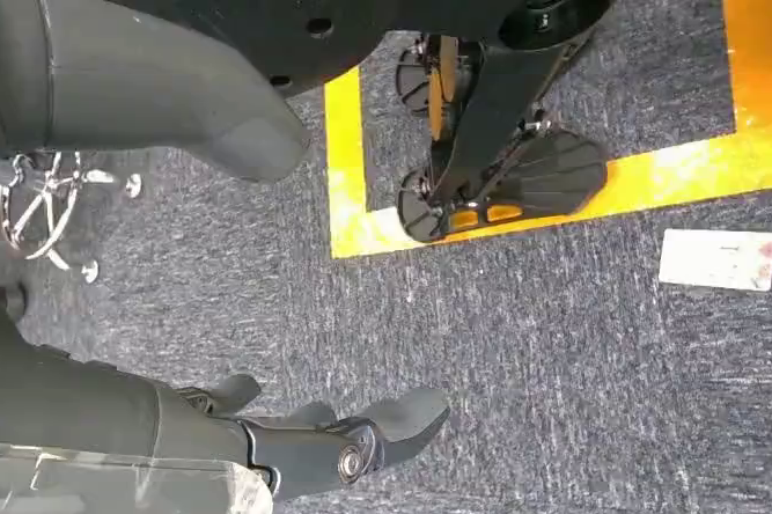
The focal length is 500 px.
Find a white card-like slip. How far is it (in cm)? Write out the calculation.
Location: (717, 258)
Edge pixels: (716, 287), (719, 230)
Span in the image = √((719 − 716)² + (287 − 230)²) = 57 px
True span ≈ 5.7 cm
Distance from the camera = focal length × true span / span in the image = 500 × 5.7 / 57 = 50.0 cm
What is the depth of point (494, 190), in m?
0.590
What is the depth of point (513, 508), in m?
0.584
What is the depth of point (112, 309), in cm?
102.6
